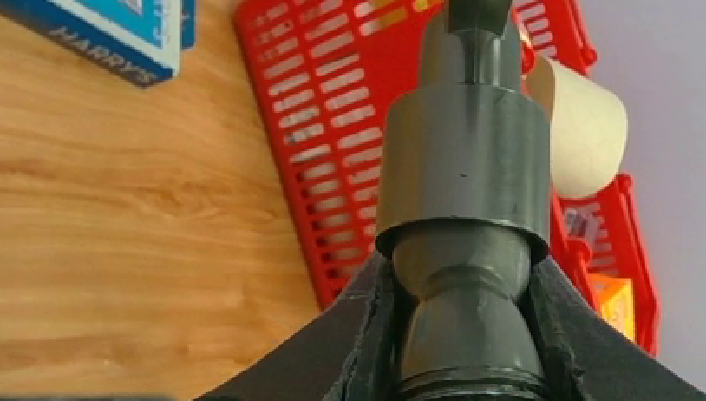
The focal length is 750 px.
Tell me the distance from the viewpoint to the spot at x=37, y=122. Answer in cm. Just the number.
45.6

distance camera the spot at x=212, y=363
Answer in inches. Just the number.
21.0

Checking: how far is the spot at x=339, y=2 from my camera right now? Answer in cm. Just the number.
58.8

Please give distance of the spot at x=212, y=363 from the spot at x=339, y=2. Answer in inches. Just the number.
11.1

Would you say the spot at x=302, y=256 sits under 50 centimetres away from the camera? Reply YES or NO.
NO

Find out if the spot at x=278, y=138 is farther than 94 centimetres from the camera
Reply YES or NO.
NO

